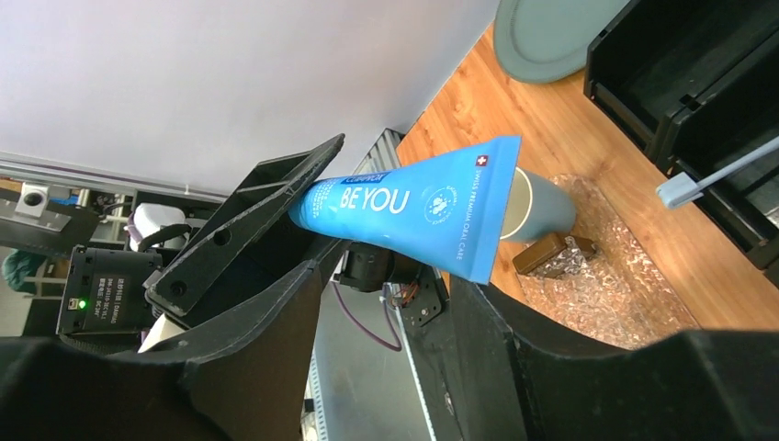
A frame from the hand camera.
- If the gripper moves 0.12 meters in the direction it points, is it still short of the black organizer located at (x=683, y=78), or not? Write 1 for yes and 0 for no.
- 1
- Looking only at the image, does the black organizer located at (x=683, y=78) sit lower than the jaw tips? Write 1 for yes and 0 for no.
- 0
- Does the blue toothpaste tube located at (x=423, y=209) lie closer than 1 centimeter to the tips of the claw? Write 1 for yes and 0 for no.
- 0
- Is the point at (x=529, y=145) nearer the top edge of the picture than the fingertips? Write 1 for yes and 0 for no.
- 1
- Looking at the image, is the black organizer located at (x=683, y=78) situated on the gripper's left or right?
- right
